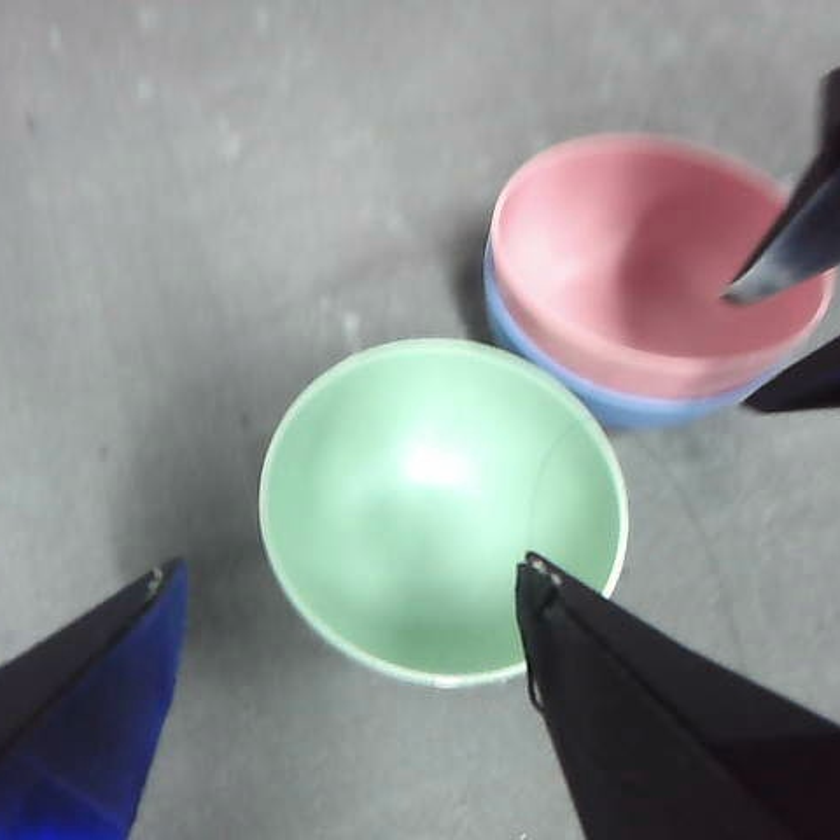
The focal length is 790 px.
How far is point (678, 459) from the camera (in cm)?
41.4
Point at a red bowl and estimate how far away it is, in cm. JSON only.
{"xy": [648, 252], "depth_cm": 43.9}
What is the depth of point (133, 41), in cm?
55.5
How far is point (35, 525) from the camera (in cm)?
39.5
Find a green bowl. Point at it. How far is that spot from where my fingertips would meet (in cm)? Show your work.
Where the fingertips would meet: pixel (353, 581), depth ~ 13.3 cm
Green bowl: pixel (440, 501), depth ~ 38.7 cm
Forward = object depth - fingertip depth = 38.7 - 13.3 = 25.4 cm
Right of the fingertips ~ 4.2 cm
Down from the fingertips ~ 1.2 cm
Straight-line distance = sqrt(forward**2 + right**2 + down**2) = sqrt(25.4**2 + 4.2**2 + 1.2**2) = 25.8 cm
